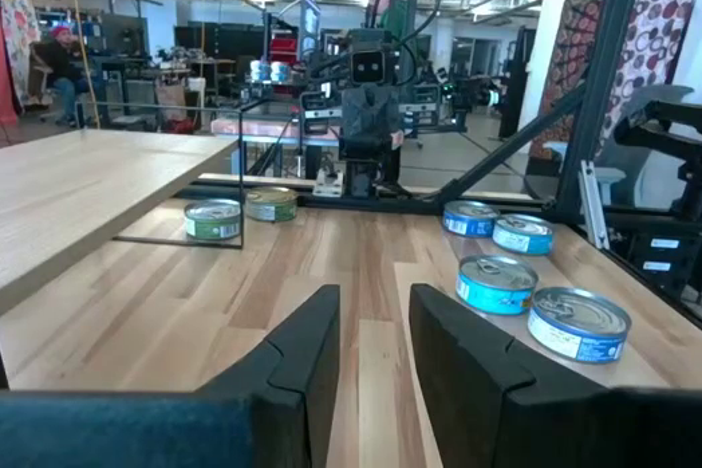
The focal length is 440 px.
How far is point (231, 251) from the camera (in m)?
0.573
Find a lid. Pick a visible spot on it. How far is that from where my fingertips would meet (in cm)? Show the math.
Where the fingertips would meet: pixel (380, 306), depth ≈ 11.0 cm
Lid: pixel (208, 208), depth ≈ 61.9 cm
Ahead = object depth − fingertip depth = 61.9 − 11.0 = 50.9 cm
Right of the fingertips ≈ -19.9 cm
Down from the fingertips ≈ -5.0 cm
Total distance = √(ahead² + right² + down²) = √(50.9² + (-19.9)² + (-5.0)²) = 54.9 cm
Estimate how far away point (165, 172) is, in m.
0.370
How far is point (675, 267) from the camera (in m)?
0.698
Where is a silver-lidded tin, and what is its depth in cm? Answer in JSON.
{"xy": [580, 325], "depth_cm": 39.2}
